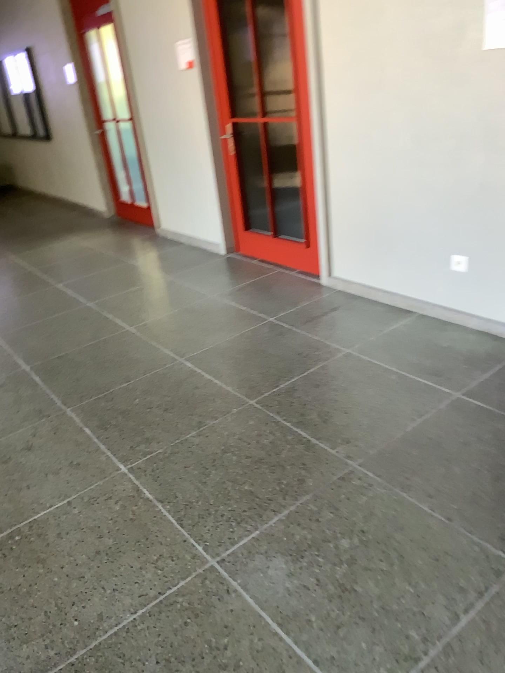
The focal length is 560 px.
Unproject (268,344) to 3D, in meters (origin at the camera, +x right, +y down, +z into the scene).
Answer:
(0.10, 0.09, 3.22)

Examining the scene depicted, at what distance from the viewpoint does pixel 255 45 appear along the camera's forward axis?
410 cm

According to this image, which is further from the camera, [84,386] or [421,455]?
[84,386]

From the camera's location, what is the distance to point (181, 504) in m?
2.12

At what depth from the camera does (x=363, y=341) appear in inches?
122

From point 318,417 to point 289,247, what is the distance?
2.04 meters

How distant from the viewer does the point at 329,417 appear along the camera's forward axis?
2506 millimetres

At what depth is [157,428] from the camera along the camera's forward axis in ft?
8.52

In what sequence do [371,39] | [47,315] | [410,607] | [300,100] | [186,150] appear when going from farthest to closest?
[186,150], [47,315], [300,100], [371,39], [410,607]

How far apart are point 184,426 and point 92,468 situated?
446 mm

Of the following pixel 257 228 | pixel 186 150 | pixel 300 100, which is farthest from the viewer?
pixel 186 150

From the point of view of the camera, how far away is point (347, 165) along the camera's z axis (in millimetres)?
3498

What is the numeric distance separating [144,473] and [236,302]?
178 centimetres

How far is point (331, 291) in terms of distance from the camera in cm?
383

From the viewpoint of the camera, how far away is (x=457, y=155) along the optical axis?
285 centimetres

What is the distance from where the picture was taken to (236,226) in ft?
15.6

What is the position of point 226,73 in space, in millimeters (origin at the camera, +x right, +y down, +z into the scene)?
(-199, -2028, 4410)

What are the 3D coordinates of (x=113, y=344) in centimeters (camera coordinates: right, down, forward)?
(-87, 10, 349)

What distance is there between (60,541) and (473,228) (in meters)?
2.45

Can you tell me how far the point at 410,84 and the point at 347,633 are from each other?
2.61 meters

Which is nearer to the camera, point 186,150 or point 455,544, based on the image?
point 455,544

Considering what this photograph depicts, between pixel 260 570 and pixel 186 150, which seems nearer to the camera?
pixel 260 570

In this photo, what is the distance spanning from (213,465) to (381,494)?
0.69 metres
